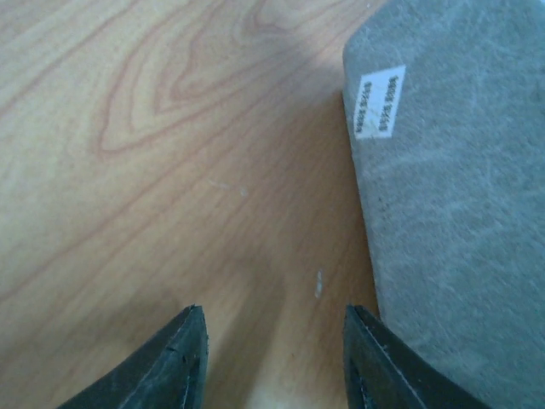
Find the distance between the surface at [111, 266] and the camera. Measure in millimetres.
94 millimetres
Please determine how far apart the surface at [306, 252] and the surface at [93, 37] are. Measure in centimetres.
10.9 centimetres
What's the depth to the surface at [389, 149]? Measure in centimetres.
11.4 centimetres
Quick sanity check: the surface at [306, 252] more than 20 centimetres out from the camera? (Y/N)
N
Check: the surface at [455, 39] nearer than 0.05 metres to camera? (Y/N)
N
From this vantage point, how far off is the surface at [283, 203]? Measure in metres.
0.131 metres
